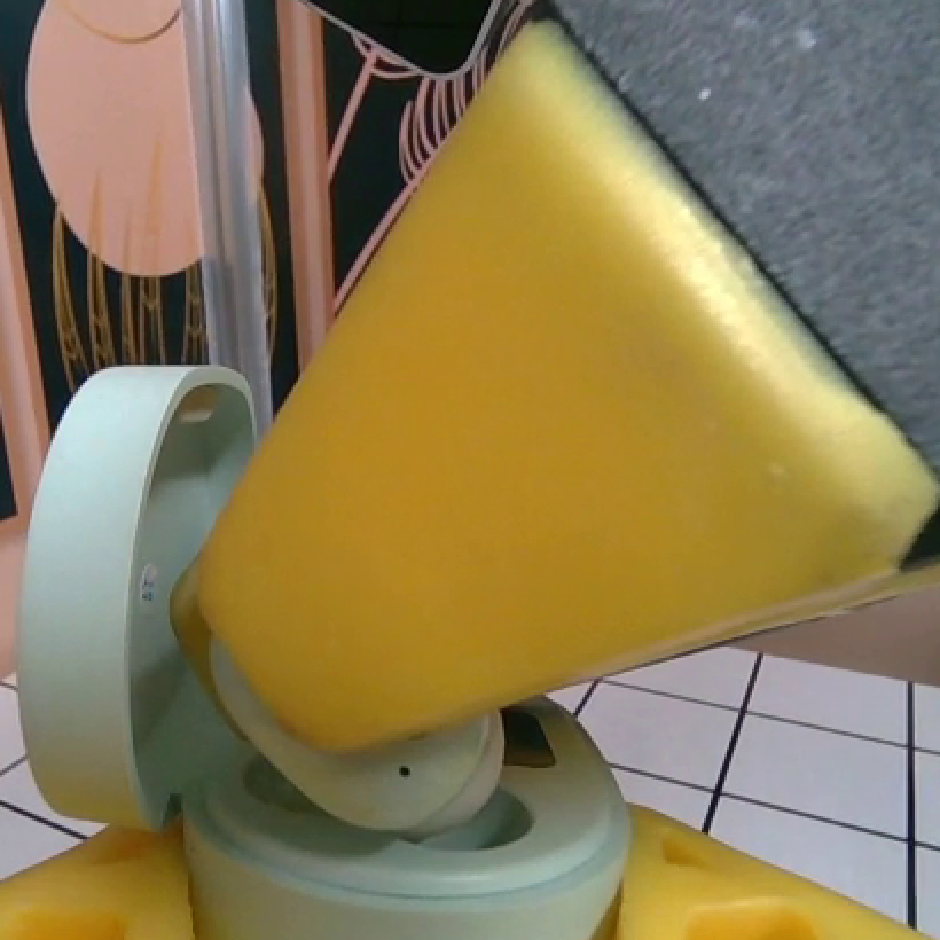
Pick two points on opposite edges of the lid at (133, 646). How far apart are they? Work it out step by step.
Physical span: about 3.6 cm
Edges: (126, 825), (144, 367)
Span in pixels = sqrt((144 - 126)^2 + (825 - 367)^2) = 458 px
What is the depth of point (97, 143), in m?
0.714
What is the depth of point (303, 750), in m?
0.065
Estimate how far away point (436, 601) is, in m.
0.051
